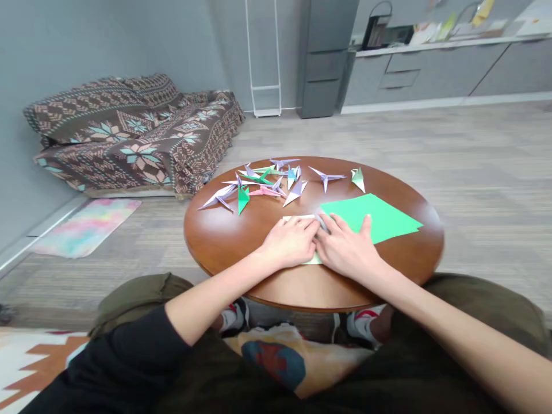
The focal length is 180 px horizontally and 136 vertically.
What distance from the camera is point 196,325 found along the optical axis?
227mm

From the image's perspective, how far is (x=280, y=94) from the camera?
124.33 inches

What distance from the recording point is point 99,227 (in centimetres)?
119.2

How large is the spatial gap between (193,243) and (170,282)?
0.349 feet

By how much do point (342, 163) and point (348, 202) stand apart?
249 mm

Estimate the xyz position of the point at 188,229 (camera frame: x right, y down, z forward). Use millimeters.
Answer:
(-212, 72, 424)

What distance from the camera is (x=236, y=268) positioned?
281 millimetres

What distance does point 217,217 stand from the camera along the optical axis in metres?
0.448

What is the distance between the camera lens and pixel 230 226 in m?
0.423

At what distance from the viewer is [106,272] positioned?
3.115ft

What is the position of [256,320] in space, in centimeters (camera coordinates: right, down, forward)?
(-8.0, 61.5, 72.6)

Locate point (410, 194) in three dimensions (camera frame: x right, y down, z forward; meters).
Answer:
(0.339, -0.042, 0.487)

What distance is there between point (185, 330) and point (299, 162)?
0.595 metres

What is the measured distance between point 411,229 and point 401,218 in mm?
37

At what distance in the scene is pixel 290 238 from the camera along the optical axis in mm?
324

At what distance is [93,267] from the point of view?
0.986 m
